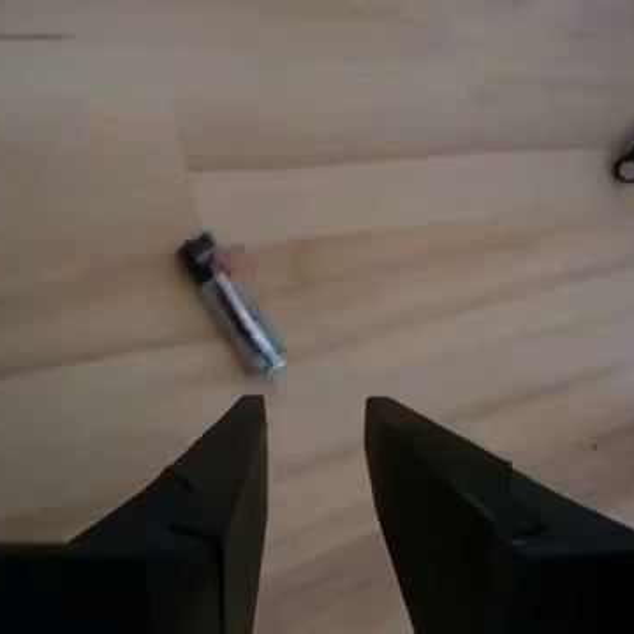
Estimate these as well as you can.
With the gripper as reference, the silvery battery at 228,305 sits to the left.
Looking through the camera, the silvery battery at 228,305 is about 6 inches away.
